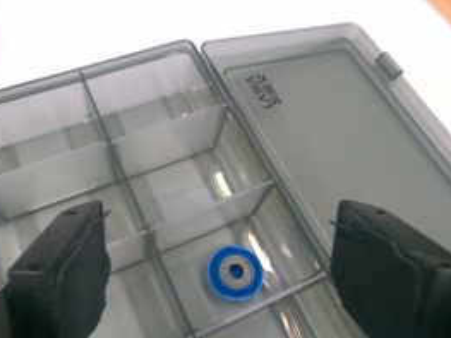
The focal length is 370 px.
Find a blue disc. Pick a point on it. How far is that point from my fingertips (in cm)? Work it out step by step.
Where the fingertips would meet: at (215, 224), depth ≈ 11.2 cm
Blue disc: at (234, 268), depth ≈ 19.7 cm
Forward = object depth - fingertip depth = 19.7 - 11.2 = 8.5 cm
Right of the fingertips ≈ 1.6 cm
Down from the fingertips ≈ 2.8 cm
Distance = sqrt(forward^2 + right^2 + down^2) = sqrt(8.5^2 + 1.6^2 + 2.8^2) = 9.1 cm
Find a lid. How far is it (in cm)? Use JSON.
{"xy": [354, 143], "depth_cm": 23.7}
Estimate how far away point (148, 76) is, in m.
0.216
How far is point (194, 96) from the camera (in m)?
0.245
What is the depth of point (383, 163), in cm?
23.3
